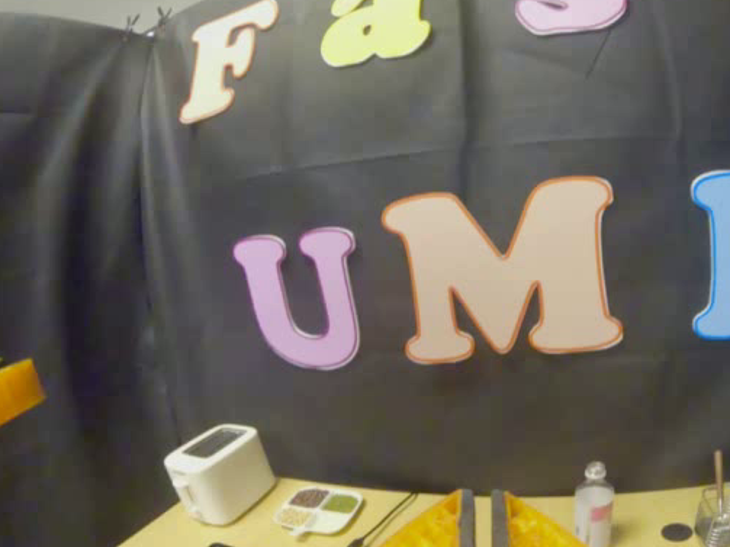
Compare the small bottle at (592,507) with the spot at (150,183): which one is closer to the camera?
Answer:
small bottle at (592,507)
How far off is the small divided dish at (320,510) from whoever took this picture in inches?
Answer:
29.6
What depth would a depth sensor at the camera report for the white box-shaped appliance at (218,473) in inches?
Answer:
29.4
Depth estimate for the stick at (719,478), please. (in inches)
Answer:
18.2
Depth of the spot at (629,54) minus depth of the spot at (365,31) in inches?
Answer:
-7.7
